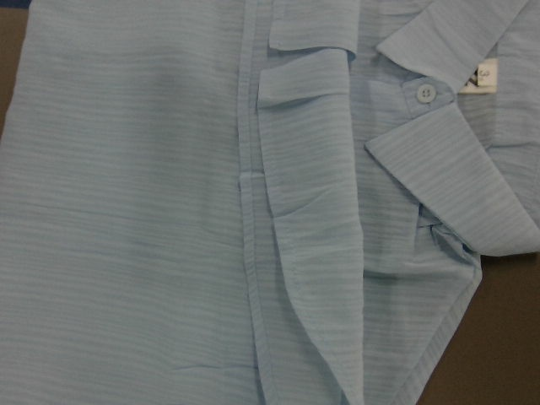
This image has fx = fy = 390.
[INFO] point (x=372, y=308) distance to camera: 0.223 m
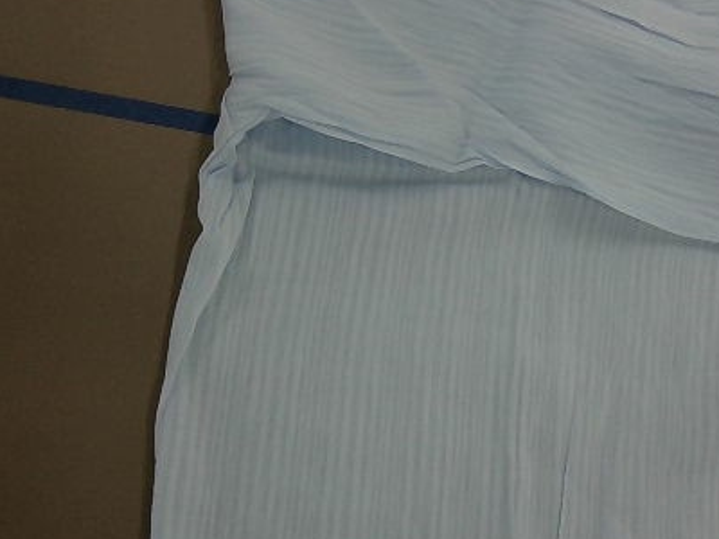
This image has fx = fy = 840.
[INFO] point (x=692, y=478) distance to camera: 0.370 m
